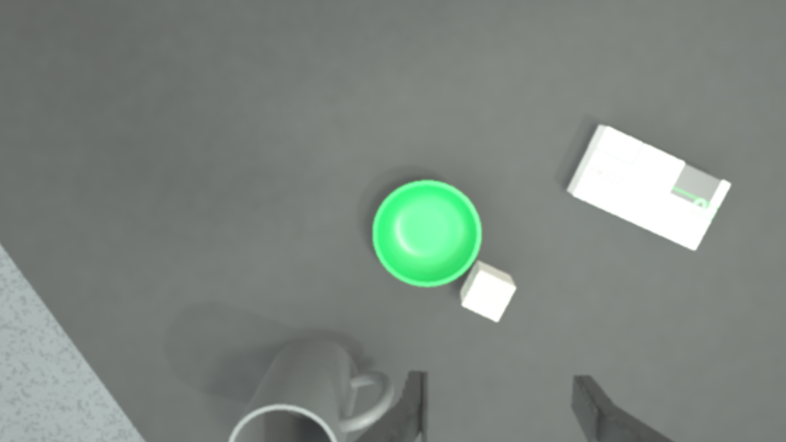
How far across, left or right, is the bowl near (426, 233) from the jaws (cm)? left: 2.2 cm
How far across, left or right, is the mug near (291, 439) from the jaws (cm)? left: 13.0 cm
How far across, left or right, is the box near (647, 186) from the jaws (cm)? right: 14.9 cm
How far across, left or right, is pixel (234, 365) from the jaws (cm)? left: 18.5 cm
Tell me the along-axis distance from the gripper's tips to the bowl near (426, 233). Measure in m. 0.306 m
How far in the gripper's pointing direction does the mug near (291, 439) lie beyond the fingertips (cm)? 27.7 cm
